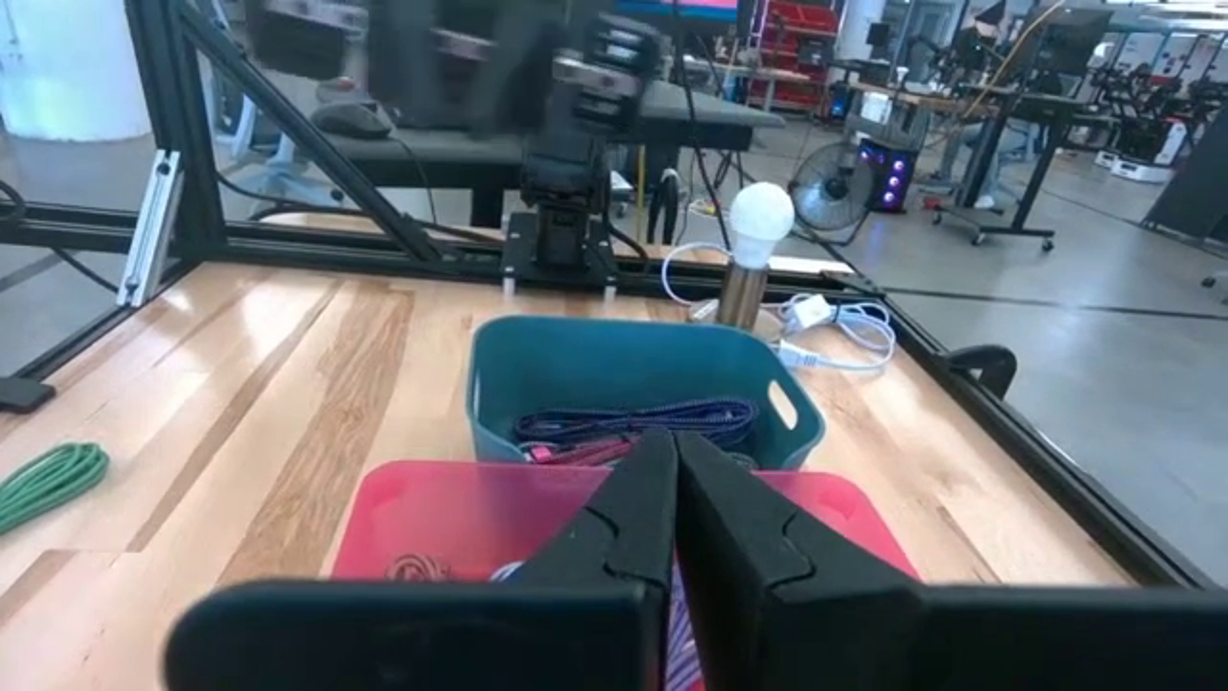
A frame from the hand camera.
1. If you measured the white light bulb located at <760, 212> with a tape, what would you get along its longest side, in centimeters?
around 7.5 cm
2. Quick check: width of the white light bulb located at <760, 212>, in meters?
Approximately 0.052 m.
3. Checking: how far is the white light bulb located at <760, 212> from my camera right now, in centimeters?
It's 54.7 cm away.
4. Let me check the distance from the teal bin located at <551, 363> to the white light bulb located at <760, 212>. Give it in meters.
Approximately 0.244 m.
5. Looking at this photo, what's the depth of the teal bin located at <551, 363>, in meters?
Looks like 0.430 m.
